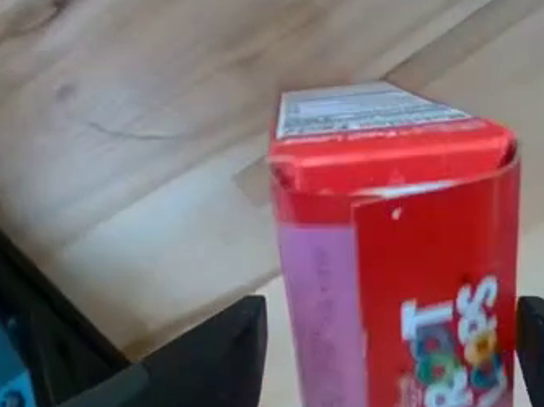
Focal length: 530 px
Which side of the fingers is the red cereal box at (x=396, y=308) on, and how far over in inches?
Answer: Left: 0.1 inches.
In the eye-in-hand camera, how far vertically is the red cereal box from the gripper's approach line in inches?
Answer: Up: 0.5 inches.
